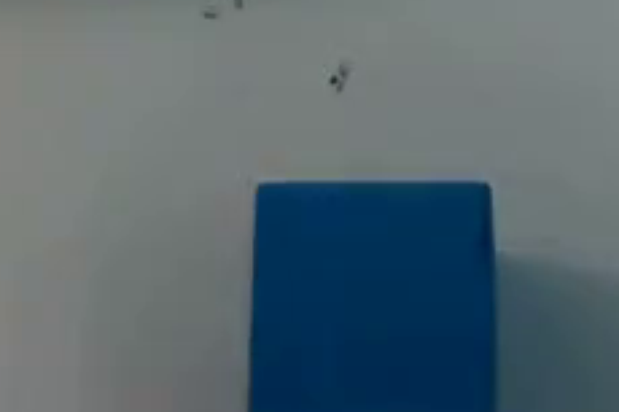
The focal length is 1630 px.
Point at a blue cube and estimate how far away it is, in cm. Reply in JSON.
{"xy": [372, 294], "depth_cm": 32.5}
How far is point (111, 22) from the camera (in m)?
0.407
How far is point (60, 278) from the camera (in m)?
0.387
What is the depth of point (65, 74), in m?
0.403
